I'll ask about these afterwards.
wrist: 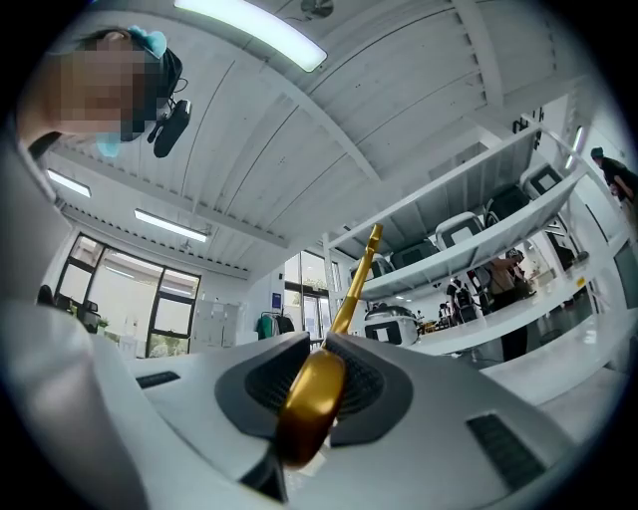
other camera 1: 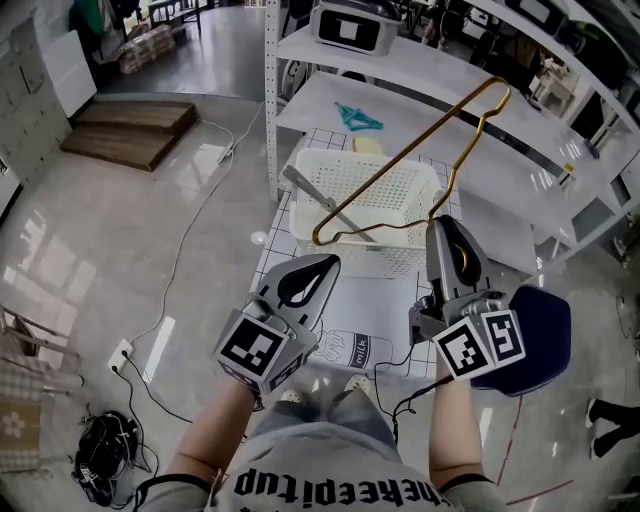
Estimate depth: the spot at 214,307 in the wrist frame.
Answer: 8 feet.
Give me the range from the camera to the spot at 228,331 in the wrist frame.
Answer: 8 feet.
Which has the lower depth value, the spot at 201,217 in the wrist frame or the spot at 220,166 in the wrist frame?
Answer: The spot at 220,166 in the wrist frame.
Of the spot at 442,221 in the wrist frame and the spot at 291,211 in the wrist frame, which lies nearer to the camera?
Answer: The spot at 442,221 in the wrist frame.
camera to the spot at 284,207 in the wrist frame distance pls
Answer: 7 feet.
